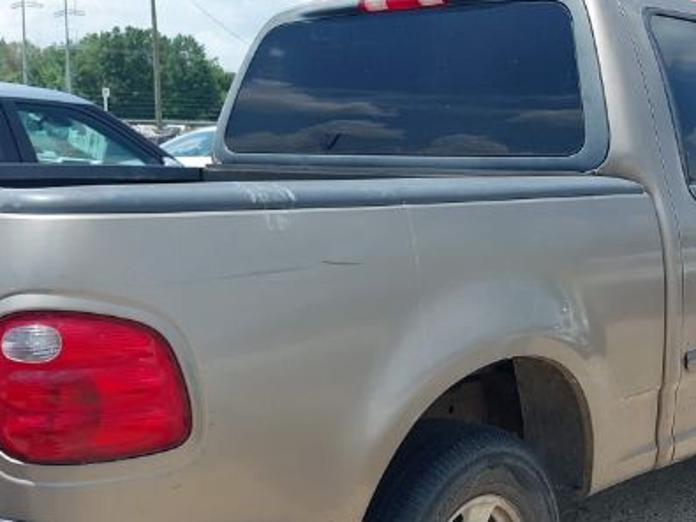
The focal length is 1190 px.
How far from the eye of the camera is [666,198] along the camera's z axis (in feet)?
11.8

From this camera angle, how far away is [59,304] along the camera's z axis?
7.19 feet

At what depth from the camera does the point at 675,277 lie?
11.7 ft

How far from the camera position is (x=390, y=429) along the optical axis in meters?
2.68

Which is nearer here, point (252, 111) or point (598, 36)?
point (598, 36)

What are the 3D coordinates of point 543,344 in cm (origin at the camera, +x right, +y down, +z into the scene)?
(51, 22, 311)

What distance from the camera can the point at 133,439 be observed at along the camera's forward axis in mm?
2279

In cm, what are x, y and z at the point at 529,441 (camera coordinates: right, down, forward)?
(54, 53, 349)

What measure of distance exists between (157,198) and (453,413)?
4.61 ft

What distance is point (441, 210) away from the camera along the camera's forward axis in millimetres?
2867

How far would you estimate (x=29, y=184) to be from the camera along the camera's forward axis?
13.5 feet

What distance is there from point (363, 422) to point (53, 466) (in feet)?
2.32

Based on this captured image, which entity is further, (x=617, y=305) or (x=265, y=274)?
(x=617, y=305)

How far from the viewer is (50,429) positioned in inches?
87.5

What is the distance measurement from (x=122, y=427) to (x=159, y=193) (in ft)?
1.49

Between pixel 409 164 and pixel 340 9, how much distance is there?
0.76 meters

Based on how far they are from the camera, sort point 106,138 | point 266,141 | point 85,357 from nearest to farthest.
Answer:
point 85,357 < point 266,141 < point 106,138

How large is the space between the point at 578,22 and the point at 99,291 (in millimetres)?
2057

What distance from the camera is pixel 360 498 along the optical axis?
2654mm

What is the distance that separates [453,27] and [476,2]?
0.11 metres

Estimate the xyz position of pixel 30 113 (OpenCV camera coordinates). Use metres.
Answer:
(-1.66, -0.76, 6.34)

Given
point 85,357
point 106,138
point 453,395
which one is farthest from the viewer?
point 106,138

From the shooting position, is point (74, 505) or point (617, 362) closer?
point (74, 505)
